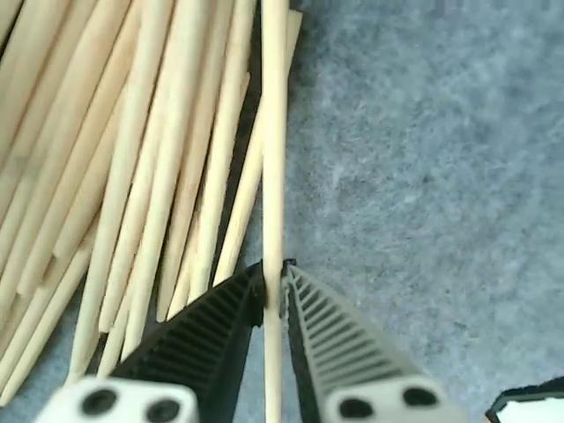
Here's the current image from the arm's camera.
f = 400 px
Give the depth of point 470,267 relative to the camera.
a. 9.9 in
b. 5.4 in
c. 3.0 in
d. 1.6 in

b

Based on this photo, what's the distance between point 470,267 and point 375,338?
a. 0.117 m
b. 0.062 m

b

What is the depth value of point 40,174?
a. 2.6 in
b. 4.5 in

b

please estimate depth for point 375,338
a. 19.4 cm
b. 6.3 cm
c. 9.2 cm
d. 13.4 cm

c

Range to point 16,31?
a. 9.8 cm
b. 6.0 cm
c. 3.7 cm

a

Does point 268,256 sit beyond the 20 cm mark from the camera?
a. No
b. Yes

a

